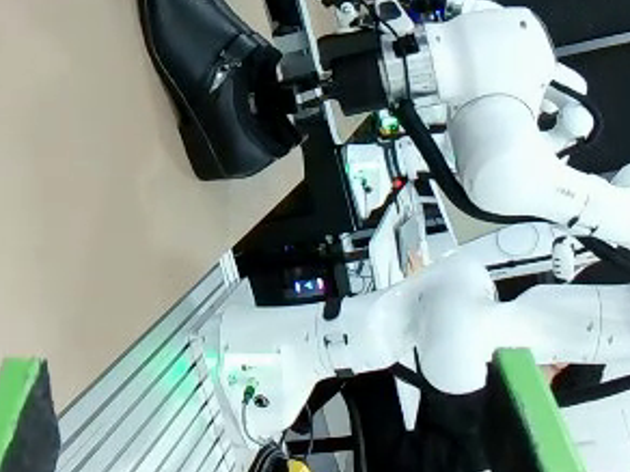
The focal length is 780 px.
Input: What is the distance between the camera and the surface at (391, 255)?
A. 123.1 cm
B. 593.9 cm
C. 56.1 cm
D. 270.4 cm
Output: D.
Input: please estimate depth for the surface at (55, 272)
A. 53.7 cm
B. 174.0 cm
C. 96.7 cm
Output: A.
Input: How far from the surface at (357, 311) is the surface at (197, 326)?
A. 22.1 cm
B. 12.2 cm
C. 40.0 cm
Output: A.
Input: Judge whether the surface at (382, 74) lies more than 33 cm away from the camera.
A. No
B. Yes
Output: B.
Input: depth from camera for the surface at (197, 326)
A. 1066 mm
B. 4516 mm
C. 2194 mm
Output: A.
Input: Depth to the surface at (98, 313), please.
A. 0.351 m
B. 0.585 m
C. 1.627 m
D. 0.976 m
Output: B.
